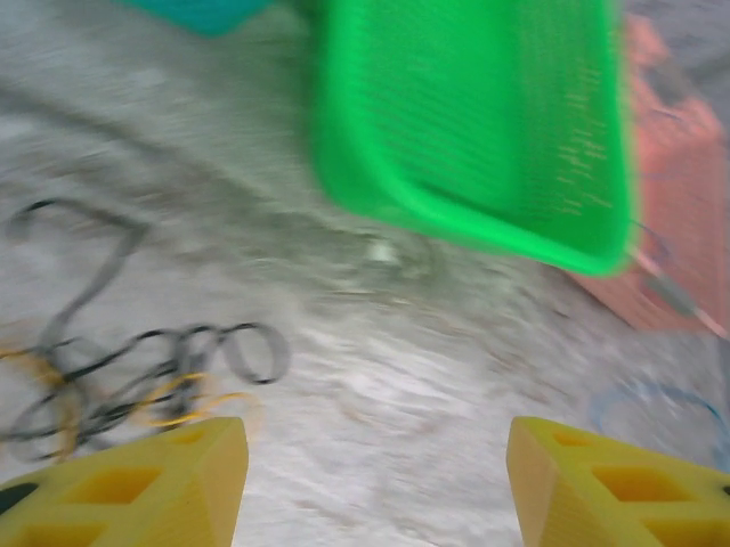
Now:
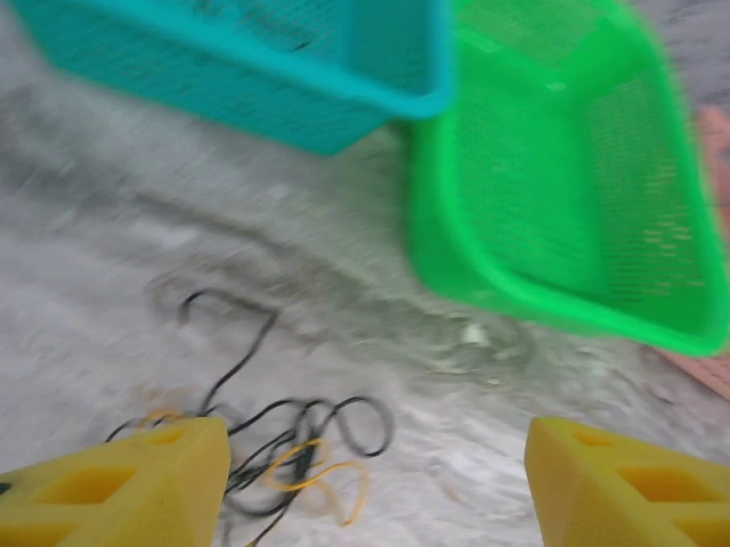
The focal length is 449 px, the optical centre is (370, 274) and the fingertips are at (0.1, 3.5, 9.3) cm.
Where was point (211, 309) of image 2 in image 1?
[60, 223]
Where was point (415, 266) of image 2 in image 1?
[320, 176]
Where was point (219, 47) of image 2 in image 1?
out of view
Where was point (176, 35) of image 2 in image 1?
out of view
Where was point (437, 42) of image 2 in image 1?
out of view
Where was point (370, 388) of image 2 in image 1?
[263, 311]
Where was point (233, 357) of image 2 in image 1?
[89, 281]
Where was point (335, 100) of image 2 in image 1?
out of view
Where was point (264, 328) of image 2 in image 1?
[132, 246]
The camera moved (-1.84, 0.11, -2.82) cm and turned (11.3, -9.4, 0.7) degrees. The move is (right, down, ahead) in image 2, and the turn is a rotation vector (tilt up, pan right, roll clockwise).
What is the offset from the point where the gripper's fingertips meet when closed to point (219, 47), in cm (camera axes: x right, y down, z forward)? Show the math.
Match in image 1: out of view, so can't triangulate
Depth ≈ 20.6 cm
Right of the camera = (x − centre x) × depth ÷ focal length = (219 − 370) × 20.6 ÷ 449 = -6.9 cm
Down from the camera = (y − centre y) × depth ÷ focal length = (47 − 274) × 20.6 ÷ 449 = -10.4 cm
Offset = (right, down, depth) − fingertips = (-6.9, -10.4, 20.6) − (0.1, 3.5, 9.3) = (-7.0, -13.9, 11.3) cm
If I closed now, would that point be between the fingertips? no
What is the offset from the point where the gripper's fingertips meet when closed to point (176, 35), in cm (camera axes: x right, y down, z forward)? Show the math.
Match in image 1: out of view, so can't triangulate
Depth ≈ 19.9 cm
Right of the camera = (x − centre x) × depth ÷ focal length = (176 − 370) × 19.9 ÷ 449 = -8.6 cm
Down from the camera = (y − centre y) × depth ÷ focal length = (35 − 274) × 19.9 ÷ 449 = -10.6 cm
Offset = (right, down, depth) − fingertips = (-8.6, -10.6, 19.9) − (0.1, 3.5, 9.3) = (-8.7, -14.1, 10.6) cm
If I closed now, would that point be between the fingertips? no
